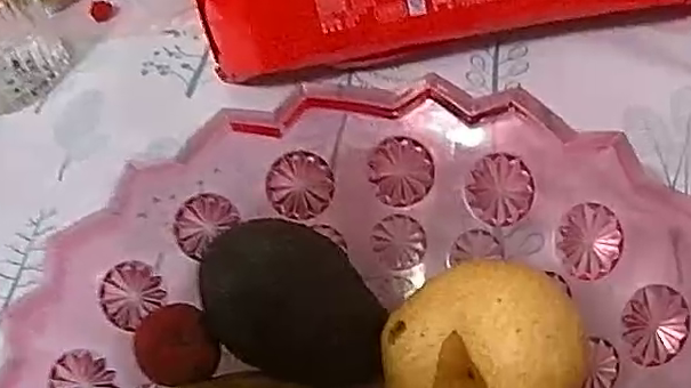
<question>Looking at a see-through print of this image from behind, is the small red fruit seen at (177, 341) to the right or left of the yellow pear?</question>
<answer>right</answer>
<question>Sweeping your eyes across from the right edge, would the yellow pear be seen after or before the midpoint?</question>
<answer>before</answer>
<question>If this photo were turned upside down, would the dark avocado show up to the left or right of the small red fruit seen at (177, 341)?</question>
<answer>left</answer>
